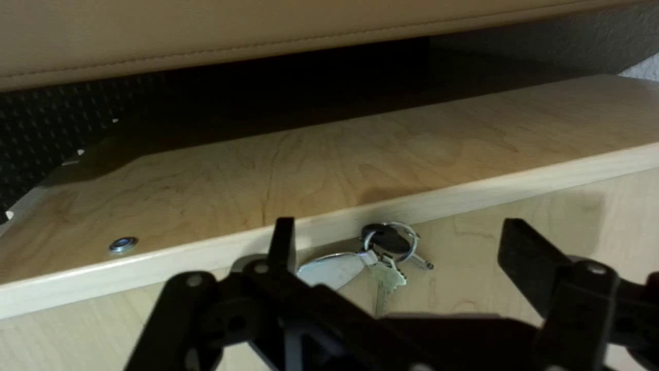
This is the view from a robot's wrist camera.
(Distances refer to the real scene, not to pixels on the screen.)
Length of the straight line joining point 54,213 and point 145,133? 0.186 m
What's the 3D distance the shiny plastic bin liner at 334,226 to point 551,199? not in this picture
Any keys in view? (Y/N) Y
